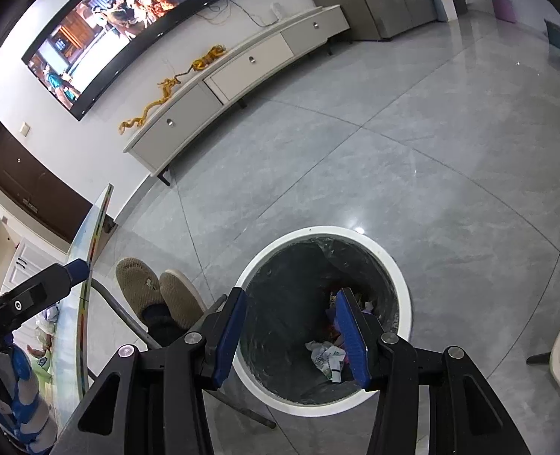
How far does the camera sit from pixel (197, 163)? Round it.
~132 cm.
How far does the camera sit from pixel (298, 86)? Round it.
~125 cm.
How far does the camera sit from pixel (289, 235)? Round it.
~33 cm.
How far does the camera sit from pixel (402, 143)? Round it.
~64 cm.
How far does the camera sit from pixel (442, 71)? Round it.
~73 cm.
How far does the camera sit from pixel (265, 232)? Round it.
~73 cm.
